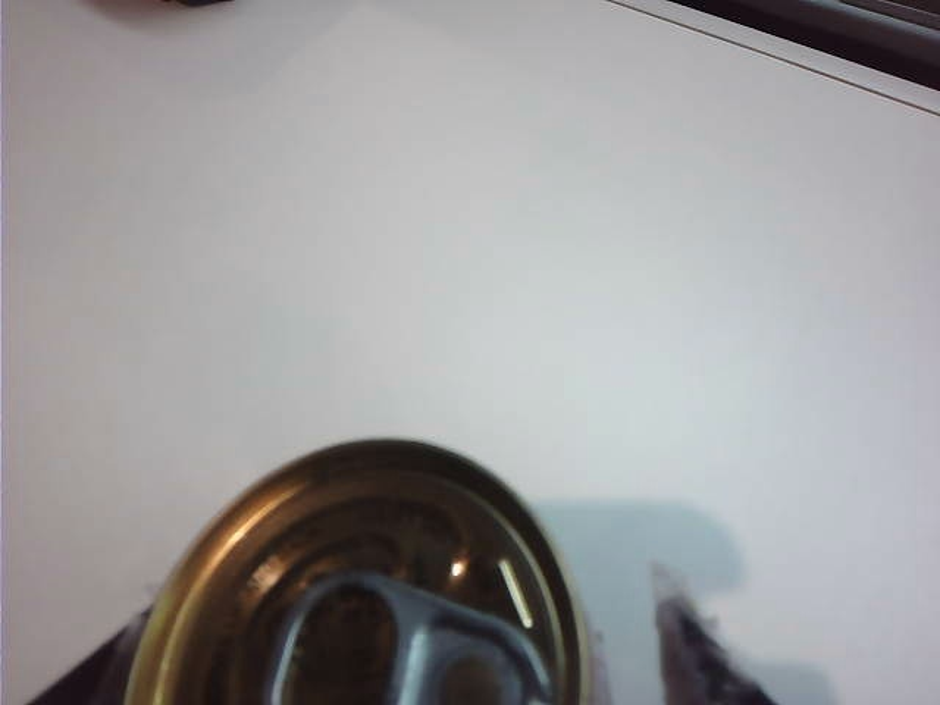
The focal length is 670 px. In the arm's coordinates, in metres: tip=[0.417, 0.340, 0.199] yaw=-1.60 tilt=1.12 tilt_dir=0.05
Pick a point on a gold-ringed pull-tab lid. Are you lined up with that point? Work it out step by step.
Gold-ringed pull-tab lid: pixel (366, 588)
Spot straight below the gripper: (416, 610)
Error right in the picture ≈ -0.001 m
Error up in the picture ≈ -0.001 m
Picture right, in the arm's axes = (cos(yaw), sin(yaw)) = (cos(-1.60), sin(-1.60)) = (-0.029, -1.000)
Picture up, in the arm's axes = (-sin(yaw), cos(yaw)) = (1.000, -0.029)
Move = error right * picture right + error up * picture up = -0.001 * (-0.029, -1.000) + (-0.001) * (1.000, -0.029) = (-0.001, 0.001) m
Target = tip + move = (0.417, 0.340) + (-0.001, 0.001) = (0.416, 0.341) m
Length of the move = sqrt((-0.001)^2 + 0.001^2) = 0.001 m
Lined up (within 0.02 m)? 0.001 < 0.02, so yes
